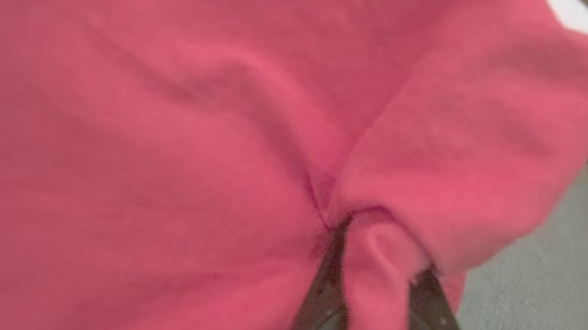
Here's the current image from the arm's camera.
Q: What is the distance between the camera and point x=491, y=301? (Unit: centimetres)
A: I'd say 23.5 centimetres.
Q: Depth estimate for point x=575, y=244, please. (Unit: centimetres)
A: It's roughly 32.9 centimetres from the lens.
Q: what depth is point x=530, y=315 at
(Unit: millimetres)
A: Around 260 millimetres.
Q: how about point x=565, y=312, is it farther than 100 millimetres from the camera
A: yes
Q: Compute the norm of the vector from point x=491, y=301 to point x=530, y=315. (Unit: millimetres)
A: Roughly 53 millimetres in a straight line.
